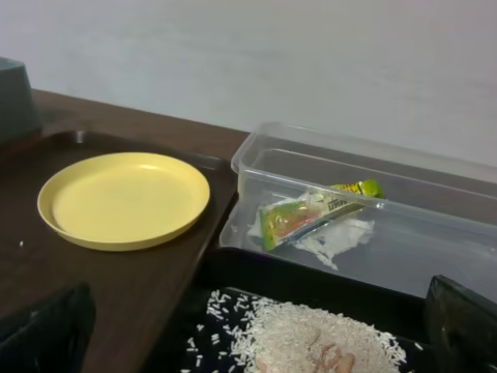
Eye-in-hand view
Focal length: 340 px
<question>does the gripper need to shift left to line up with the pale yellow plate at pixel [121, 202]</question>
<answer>Yes.</answer>
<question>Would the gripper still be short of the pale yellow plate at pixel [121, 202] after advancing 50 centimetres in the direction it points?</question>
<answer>No.</answer>
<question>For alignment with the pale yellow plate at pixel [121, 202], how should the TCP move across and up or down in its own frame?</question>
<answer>Left: 15.5 centimetres; down: 11.0 centimetres.</answer>
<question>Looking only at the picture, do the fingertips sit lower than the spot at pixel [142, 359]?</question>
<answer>No.</answer>
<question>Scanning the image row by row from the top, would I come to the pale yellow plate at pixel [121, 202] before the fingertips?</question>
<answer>Yes.</answer>
